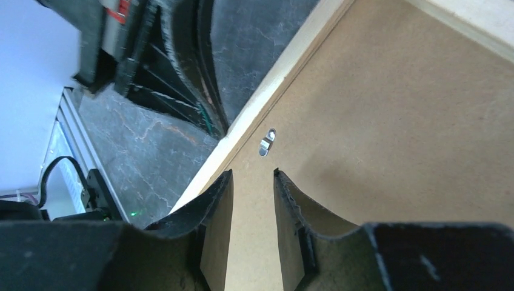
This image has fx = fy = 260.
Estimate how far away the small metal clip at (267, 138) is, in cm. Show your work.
Physical size ≈ 2.4 cm
Edge pixels: (260, 155), (273, 128)
Size in pixels = √((273 - 260)² + (155 - 128)²) = 30 px
Distance from the camera = focal length · physical size / size in pixels = 260 · 2.4 / 30 = 20.8 cm
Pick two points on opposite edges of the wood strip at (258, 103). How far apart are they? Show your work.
Physical size ≈ 1.7 cm
Edge pixels: (250, 97), (268, 111)
Size in pixels = √((268 - 250)² + (111 - 97)²) = 23 px
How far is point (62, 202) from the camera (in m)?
0.504
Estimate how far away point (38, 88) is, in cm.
48.9
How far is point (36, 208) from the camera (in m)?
0.312
